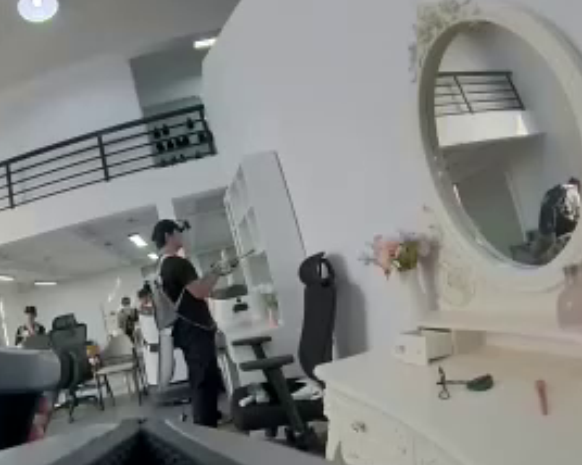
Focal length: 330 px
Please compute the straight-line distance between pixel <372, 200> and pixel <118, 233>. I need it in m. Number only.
4.12
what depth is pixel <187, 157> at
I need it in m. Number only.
4.36
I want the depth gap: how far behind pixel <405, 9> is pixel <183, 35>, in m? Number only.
3.52
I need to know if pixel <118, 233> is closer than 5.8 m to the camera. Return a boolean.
True
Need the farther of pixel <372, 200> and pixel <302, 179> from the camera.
pixel <302, 179>
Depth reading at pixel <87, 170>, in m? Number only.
3.91
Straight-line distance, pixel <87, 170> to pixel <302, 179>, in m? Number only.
3.40
